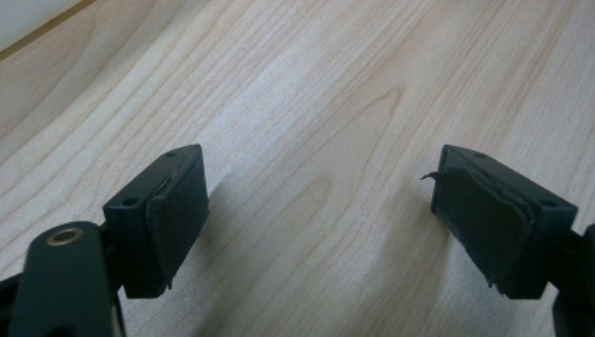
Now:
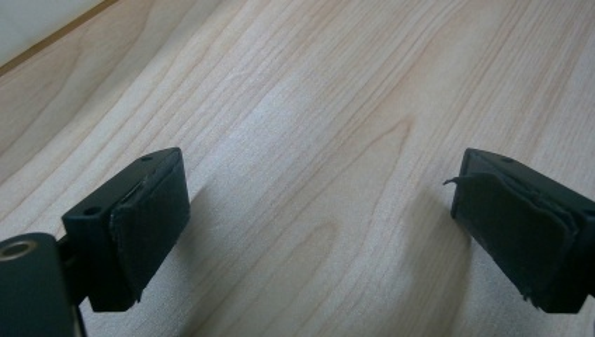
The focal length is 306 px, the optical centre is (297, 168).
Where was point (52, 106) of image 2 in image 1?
[70, 74]
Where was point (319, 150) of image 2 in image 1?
[316, 114]
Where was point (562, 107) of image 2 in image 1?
[543, 77]
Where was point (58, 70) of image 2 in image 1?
[74, 43]
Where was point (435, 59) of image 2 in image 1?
[426, 34]
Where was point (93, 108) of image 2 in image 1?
[107, 76]
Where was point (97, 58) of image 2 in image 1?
[110, 31]
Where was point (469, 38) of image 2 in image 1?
[459, 15]
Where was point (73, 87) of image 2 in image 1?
[89, 58]
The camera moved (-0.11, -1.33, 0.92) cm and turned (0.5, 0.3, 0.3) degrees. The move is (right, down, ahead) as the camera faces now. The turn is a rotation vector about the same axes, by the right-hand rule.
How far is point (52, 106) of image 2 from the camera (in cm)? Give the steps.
In image 1: (70, 74)
Lens distortion: small
Without the rotation = (70, 74) rotated by (-0.5, -0.3, -0.3) degrees = (68, 78)
Parallax in y = 78 - 106 = -28 px
Pixels from centre = 78 - 168 = -90 px
Depth = (focal length * move down - pixels from centre * move ahead) / parallax = (306 * (-1.33) - (-90) * 0.92) / (-28) = (-406.98 - (-82.8)) / (-28) = -324.18 / (-28) = 11.6 cm
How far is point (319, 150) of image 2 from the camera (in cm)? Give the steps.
In image 1: (316, 114)
Lens distortion: small
Without the rotation = (316, 114) rotated by (-0.5, -0.3, -0.3) degrees = (314, 117)
Parallax in y = 117 - 150 = -33 px
Pixels from centre = 117 - 168 = -51 px
Depth = (focal length * move down - pixels from centre * move ahead) / parallax = (306 * (-1.33) - (-51) * 0.92) / (-33) = (-406.98 - (-46.92)) / (-33) = -360.06 / (-33) = 10.9 cm
